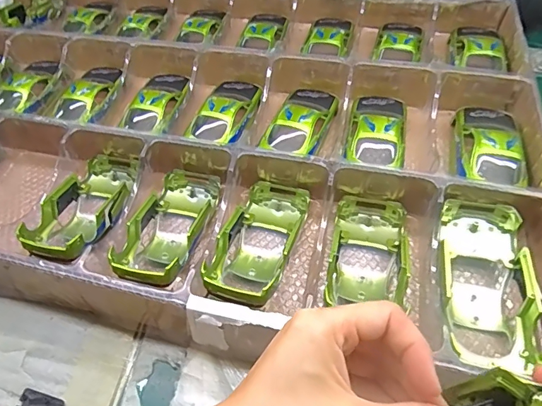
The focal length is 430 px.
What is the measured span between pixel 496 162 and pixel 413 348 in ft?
0.819

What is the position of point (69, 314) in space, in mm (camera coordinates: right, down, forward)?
(-160, 89, 322)

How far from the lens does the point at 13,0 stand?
0.580 metres

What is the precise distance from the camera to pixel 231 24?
56.5cm

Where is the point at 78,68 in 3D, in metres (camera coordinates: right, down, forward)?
(-0.235, -0.164, 0.501)

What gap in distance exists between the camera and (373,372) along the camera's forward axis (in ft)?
0.765

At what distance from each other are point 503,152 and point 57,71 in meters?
0.463

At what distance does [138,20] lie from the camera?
53.6cm

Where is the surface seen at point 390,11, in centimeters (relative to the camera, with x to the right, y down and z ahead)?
(14.2, -23.6, 56.8)

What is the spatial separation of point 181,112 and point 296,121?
122mm

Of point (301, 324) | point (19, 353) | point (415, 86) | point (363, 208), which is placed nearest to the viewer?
point (301, 324)

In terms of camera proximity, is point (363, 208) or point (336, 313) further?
point (363, 208)

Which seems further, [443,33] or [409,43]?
[443,33]

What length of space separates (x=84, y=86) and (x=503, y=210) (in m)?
0.408

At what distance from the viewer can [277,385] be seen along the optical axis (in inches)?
7.46

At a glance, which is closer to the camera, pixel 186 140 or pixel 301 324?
pixel 301 324

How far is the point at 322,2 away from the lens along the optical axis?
22.58 inches

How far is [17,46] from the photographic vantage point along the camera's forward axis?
0.505 m

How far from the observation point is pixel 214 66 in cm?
48.7

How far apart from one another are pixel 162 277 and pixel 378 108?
277mm

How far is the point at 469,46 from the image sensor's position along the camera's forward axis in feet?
1.631

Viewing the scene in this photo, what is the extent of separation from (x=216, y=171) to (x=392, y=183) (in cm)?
15.1

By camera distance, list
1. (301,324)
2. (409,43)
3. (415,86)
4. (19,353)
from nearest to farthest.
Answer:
(301,324)
(19,353)
(415,86)
(409,43)
